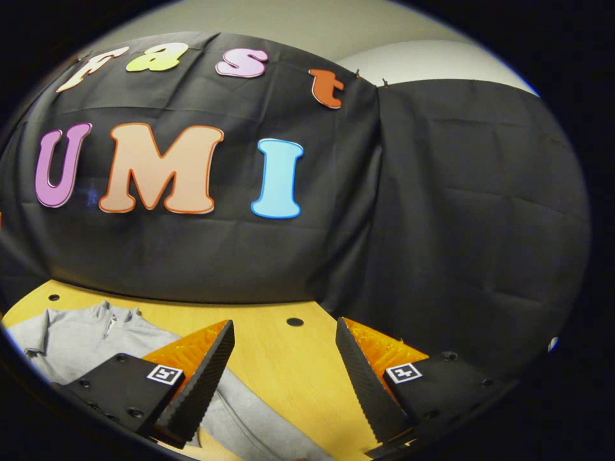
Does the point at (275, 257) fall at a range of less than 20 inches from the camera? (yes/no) No
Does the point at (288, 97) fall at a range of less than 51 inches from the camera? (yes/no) Yes
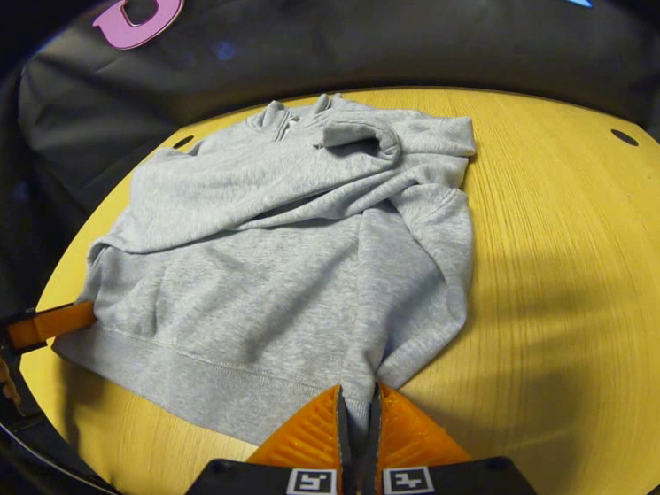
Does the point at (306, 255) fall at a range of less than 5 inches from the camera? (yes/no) No
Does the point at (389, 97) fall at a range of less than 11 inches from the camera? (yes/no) No
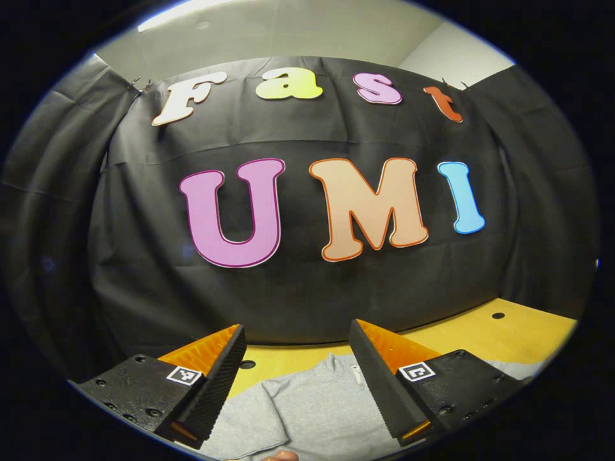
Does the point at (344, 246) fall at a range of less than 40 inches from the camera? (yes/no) Yes
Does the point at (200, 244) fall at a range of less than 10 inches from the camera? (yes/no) No
